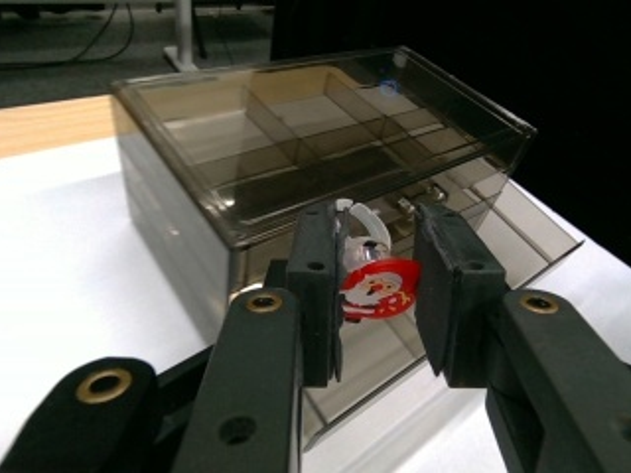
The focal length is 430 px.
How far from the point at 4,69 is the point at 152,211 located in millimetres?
1814

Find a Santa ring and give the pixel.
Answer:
[379, 284]

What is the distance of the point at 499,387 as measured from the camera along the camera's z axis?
7.4cm

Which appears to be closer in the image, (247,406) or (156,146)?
(247,406)

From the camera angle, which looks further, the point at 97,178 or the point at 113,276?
the point at 97,178

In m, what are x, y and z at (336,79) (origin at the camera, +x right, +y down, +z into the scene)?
(0.015, -0.112, 0.306)

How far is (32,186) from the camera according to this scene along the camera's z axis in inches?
12.31

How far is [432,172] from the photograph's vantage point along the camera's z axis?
0.748 feet

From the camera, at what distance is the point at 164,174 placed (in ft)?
0.67

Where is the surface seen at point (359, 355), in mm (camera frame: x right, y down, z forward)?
(28, 74, 263)

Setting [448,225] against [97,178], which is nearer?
[448,225]

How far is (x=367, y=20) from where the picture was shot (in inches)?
50.21

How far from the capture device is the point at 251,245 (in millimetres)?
172

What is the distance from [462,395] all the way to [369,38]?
1.26 metres

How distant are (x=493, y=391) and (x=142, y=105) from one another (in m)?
0.21

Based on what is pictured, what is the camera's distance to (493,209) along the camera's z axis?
32.7 cm

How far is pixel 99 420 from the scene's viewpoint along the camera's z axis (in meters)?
0.06

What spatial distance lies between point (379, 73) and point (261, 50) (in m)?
1.92
